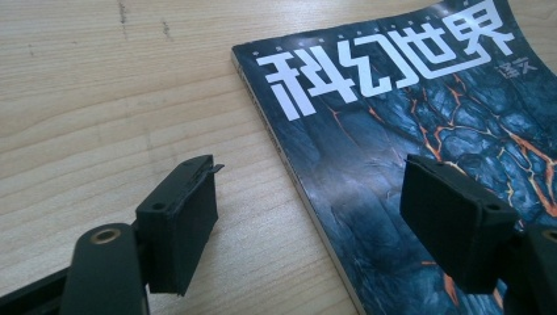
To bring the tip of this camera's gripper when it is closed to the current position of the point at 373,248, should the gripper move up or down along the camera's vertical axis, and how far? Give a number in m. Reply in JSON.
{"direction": "down", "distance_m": 0.028}

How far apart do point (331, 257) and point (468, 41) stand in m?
0.165

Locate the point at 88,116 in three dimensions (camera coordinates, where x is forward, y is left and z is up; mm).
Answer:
(127, 85, 19)

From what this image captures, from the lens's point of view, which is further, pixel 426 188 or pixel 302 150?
pixel 302 150

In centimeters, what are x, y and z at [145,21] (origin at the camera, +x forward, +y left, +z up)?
(15.8, 7.5, 7.6)

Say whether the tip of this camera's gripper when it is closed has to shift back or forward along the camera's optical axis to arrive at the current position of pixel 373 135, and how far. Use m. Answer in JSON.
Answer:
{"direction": "forward", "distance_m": 0.020}

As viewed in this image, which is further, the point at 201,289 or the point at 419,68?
the point at 419,68

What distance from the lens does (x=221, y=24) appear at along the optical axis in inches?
6.53

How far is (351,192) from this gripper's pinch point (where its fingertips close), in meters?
0.022

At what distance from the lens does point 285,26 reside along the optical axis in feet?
0.566

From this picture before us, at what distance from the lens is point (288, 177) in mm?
128

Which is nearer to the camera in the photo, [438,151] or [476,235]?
[476,235]

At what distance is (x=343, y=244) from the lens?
109 millimetres

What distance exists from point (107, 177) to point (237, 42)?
0.321 ft

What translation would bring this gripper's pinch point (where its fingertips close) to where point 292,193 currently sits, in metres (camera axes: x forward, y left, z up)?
(0.012, 0.004, -0.008)

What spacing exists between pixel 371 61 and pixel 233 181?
101mm

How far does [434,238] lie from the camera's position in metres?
0.075

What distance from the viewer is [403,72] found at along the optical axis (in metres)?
0.157

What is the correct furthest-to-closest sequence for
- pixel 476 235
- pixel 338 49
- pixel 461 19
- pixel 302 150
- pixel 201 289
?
pixel 461 19
pixel 338 49
pixel 302 150
pixel 201 289
pixel 476 235

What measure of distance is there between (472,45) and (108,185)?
0.713ft

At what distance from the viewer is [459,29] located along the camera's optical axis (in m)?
0.182

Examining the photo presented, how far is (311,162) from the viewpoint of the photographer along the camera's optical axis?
4.83 inches

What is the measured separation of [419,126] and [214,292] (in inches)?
4.68

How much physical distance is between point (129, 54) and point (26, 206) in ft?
0.275

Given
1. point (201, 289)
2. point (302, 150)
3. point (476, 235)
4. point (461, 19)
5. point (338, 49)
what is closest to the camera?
point (476, 235)

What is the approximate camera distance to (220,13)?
6.67 inches

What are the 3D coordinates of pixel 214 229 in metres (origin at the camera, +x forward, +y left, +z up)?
(0.113, 0.026, -0.028)
